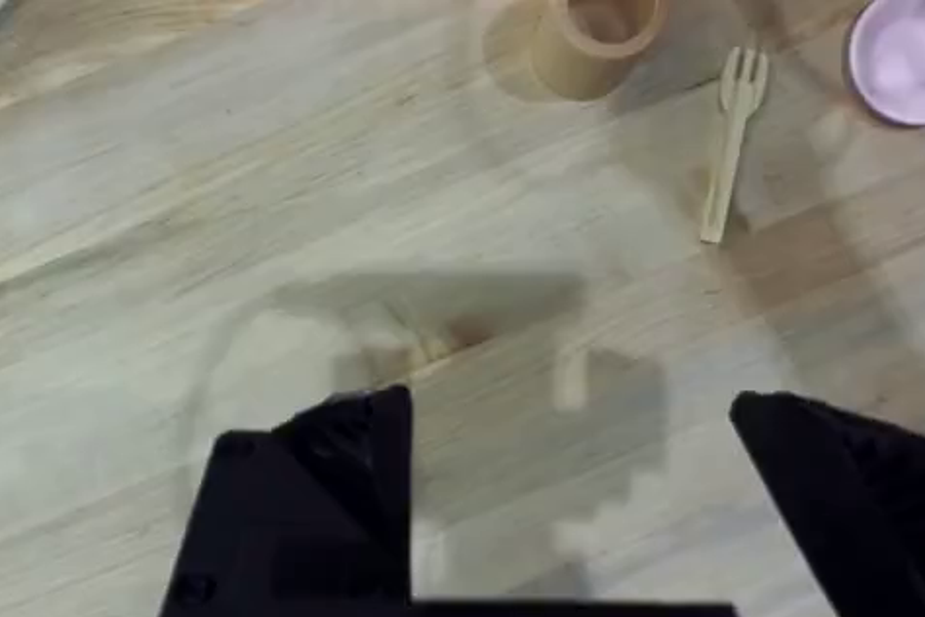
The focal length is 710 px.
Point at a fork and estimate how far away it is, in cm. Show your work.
Pixel: (746, 69)
Edge pixels: (704, 241), (751, 49)
Apparent span = √((751 − 704)² + (241 − 49)²) = 198 px
Real span ≈ 11.4 cm
Distance = focal length × real span ÷ apparent span = 710 × 11.4 ÷ 198 = 40.9 cm
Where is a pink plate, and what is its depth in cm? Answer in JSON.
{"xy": [920, 45], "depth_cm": 40.5}
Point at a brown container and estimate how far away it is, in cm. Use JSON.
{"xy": [568, 51], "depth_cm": 36.3}
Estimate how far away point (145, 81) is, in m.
0.40
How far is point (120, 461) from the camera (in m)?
0.40
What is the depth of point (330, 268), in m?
0.41
